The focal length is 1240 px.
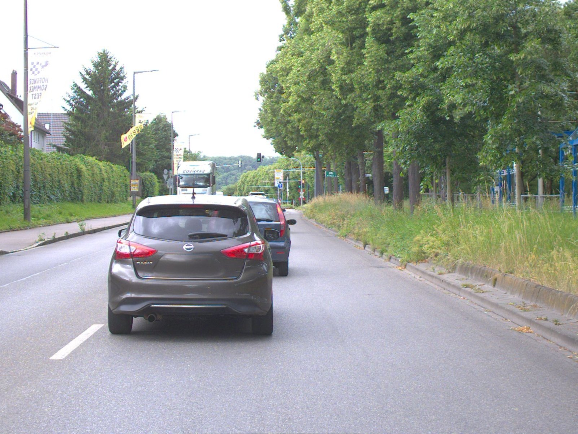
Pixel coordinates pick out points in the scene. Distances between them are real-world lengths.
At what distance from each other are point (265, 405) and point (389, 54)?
1219 inches

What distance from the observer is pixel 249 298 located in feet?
41.0

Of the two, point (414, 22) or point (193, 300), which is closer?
point (193, 300)

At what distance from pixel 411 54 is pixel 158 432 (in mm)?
34253

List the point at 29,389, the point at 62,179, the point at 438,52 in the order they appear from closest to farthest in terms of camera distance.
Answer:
the point at 29,389 < the point at 438,52 < the point at 62,179

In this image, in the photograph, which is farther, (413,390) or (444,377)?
(444,377)

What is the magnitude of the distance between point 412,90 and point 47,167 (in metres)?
29.2

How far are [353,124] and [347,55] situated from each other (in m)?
16.5

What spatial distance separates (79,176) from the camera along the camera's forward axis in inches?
2931

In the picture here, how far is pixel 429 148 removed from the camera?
3465 centimetres

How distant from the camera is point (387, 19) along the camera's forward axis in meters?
39.7

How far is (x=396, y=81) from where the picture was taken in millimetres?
39311

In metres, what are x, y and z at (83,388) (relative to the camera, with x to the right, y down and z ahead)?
(-1.65, 1.36, 9.88)

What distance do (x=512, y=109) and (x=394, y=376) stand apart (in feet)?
51.9

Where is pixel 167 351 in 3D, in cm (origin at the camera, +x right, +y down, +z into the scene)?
(-120, 133, 1227)

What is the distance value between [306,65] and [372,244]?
26.5m

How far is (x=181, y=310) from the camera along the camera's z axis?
490 inches

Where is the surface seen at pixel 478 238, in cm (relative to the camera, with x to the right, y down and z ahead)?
(342, 38, 2246)

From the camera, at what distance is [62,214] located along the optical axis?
5898 centimetres

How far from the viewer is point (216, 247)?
12633mm

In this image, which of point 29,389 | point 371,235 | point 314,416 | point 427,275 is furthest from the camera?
point 371,235

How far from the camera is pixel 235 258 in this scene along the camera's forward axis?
12.5 meters

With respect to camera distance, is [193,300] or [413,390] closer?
[413,390]
